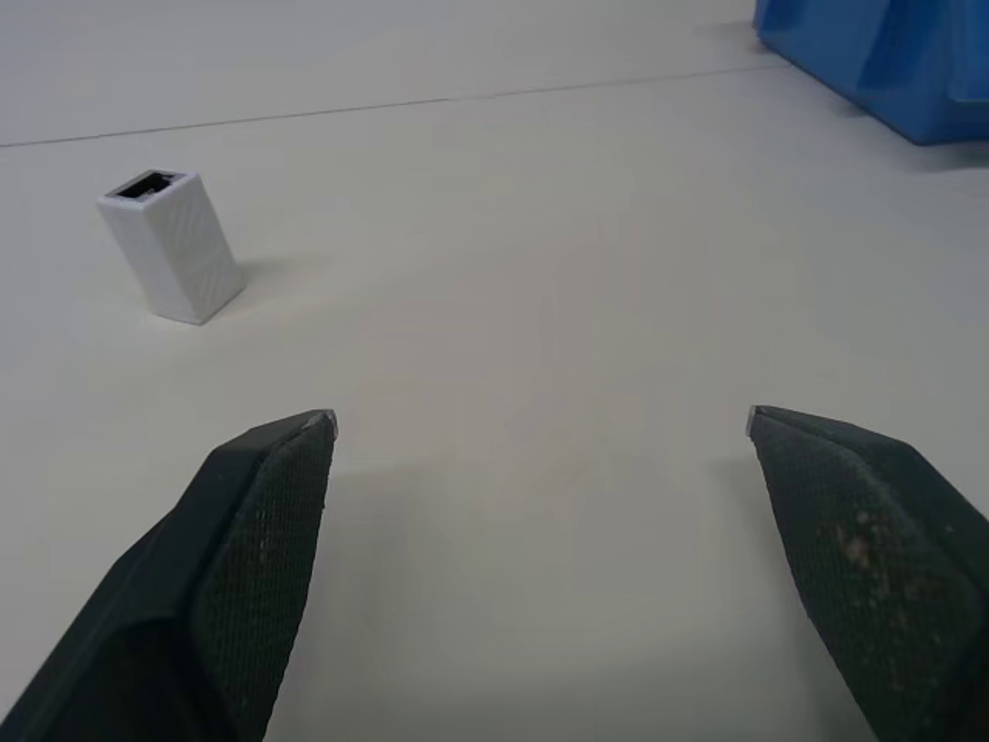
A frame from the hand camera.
> Grasp planning: width of the white coupler? Use centimetres.
Approximately 2.5 cm
> Quick question, how long is the white coupler? Use centimetres.
Approximately 3.8 cm
